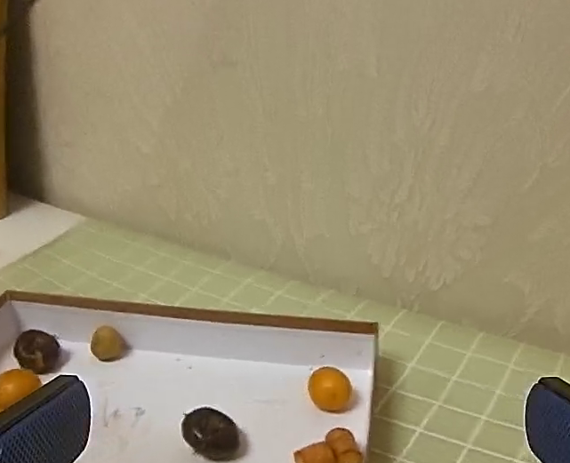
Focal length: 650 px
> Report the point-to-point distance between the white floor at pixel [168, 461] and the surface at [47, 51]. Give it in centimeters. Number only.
58
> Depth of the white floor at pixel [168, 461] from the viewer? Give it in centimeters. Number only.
44
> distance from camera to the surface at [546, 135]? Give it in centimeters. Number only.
51
